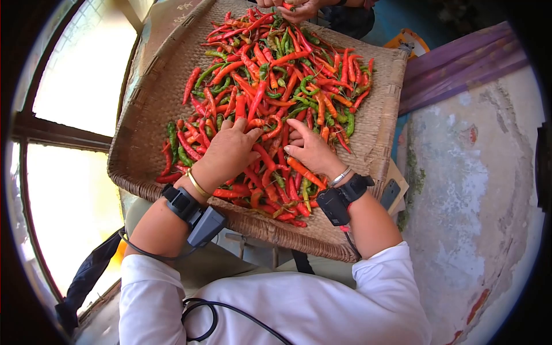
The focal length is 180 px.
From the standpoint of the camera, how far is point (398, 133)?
0.67 metres

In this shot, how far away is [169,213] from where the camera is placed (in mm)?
204

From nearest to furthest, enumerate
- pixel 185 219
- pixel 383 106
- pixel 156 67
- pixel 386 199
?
1. pixel 185 219
2. pixel 156 67
3. pixel 383 106
4. pixel 386 199

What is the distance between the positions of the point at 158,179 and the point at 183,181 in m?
0.17

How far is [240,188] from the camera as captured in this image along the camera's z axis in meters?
0.36

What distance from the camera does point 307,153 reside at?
0.30 m

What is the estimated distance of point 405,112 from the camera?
0.61 meters

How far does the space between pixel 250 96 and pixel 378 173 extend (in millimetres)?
311

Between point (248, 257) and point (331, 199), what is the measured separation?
0.56m

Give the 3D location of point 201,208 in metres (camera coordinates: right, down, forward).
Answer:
(-0.116, 0.060, 0.239)

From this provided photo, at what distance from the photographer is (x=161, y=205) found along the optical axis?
20.5 cm

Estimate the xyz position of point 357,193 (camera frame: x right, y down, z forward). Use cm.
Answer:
(13.0, 4.4, 27.8)

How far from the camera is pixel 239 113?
34.1 centimetres

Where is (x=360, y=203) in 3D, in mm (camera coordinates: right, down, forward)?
(138, 62, 277)

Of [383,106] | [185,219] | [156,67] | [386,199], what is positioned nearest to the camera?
[185,219]

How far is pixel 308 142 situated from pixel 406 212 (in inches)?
29.65

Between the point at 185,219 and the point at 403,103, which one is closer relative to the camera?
the point at 185,219

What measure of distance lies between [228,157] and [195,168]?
0.175ft

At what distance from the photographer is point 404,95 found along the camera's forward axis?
0.61 metres

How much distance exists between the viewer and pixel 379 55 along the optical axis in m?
0.40

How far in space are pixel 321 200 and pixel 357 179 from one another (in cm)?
7.4

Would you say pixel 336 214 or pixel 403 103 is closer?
pixel 336 214
